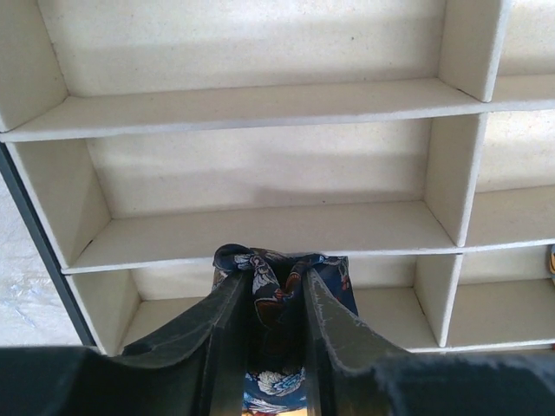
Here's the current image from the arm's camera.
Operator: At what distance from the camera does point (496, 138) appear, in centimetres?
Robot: About 16.9 centimetres
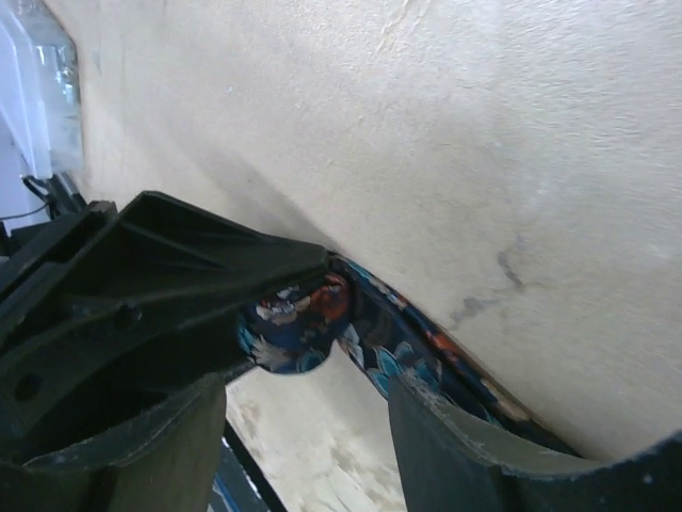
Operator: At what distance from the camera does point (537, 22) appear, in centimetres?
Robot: About 11.4 centimetres
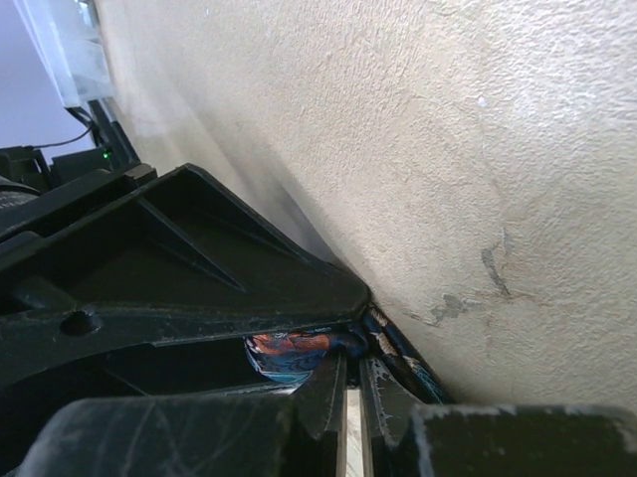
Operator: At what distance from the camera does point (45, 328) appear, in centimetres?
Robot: About 11.5 centimetres
